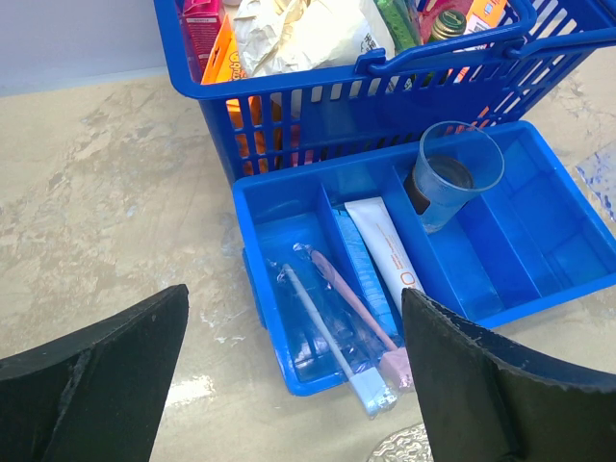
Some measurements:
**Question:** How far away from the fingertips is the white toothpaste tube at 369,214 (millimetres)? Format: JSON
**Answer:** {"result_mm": 292}

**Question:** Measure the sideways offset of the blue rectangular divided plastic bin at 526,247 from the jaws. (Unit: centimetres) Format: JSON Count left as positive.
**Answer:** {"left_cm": -26.4}

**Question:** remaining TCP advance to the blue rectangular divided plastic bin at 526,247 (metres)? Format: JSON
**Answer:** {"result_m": 0.202}

